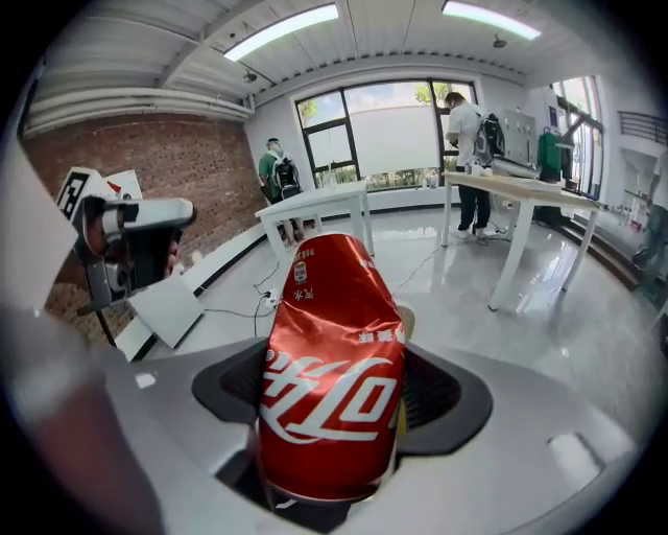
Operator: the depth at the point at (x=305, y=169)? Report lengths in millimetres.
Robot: 2798 mm.
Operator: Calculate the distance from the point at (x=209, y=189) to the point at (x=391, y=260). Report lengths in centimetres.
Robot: 268.1 cm.
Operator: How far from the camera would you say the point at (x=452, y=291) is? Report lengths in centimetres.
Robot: 97.9 cm.
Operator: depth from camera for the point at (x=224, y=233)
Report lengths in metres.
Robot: 2.132 m.
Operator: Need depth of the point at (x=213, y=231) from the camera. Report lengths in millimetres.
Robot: 1932 mm.
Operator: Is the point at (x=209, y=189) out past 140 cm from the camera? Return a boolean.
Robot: True
